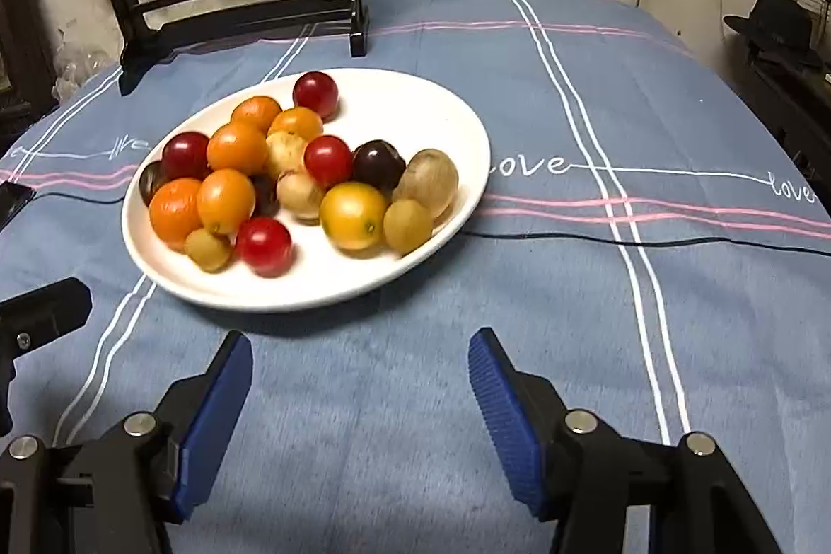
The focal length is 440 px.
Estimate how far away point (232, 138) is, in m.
0.259
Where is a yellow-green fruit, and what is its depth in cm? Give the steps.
Pixel: (405, 220)
Opposite edges: (384, 239), (427, 210)
Size in the image = sqrt((427 - 384)**2 + (239 - 210)**2) = 52 px
Physical size ~ 2.6 cm
Depth = focal length * physical size / size in the image = 440 * 2.6 / 52 = 22.0 cm
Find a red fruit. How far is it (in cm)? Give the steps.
Pixel: (327, 159)
Opposite edges: (308, 170), (349, 149)
Size in the image = sqrt((349 - 308)**2 + (170 - 149)**2) = 46 px
Physical size ~ 2.7 cm
Depth = focal length * physical size / size in the image = 440 * 2.7 / 46 = 25.8 cm
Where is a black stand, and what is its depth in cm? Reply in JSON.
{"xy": [146, 47], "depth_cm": 56.5}
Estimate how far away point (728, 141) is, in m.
0.278
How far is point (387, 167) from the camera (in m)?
0.250
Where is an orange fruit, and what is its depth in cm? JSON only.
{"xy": [174, 216], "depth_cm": 25.4}
